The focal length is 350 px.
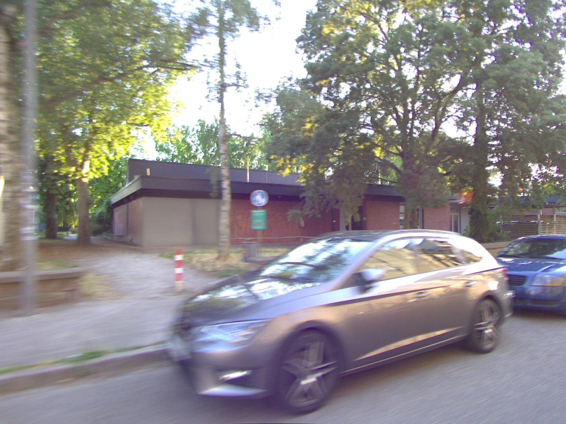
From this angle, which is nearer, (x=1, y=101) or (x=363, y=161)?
(x=1, y=101)

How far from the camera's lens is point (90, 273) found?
7956mm

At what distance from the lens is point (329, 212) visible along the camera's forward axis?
86.3 feet

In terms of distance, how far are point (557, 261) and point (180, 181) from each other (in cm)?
1738

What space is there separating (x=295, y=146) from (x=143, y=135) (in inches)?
356

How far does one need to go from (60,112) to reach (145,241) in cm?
1198

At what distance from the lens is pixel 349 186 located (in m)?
16.7

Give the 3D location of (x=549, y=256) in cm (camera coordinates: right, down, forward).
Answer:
(468, 76, 620)

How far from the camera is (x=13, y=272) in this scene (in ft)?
18.1

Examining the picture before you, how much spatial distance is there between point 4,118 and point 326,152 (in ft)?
41.6

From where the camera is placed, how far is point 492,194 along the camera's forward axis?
15.6 m

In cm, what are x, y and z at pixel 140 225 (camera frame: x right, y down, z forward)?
(-807, 74, 1961)

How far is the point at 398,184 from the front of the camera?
1386cm

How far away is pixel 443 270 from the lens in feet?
13.0

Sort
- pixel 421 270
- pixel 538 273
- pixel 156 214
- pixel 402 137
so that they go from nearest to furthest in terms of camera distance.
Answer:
1. pixel 421 270
2. pixel 538 273
3. pixel 402 137
4. pixel 156 214

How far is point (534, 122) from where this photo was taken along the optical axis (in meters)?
10.4

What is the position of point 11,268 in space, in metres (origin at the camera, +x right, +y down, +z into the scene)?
(-5.34, 1.06, 6.75)

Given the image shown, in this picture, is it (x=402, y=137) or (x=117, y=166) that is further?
(x=117, y=166)

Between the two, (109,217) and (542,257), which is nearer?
(542,257)

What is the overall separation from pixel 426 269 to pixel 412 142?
1026 centimetres

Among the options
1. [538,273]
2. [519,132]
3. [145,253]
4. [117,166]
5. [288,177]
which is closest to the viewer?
[538,273]

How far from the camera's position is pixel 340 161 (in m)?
14.6

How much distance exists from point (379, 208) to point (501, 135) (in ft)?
45.2
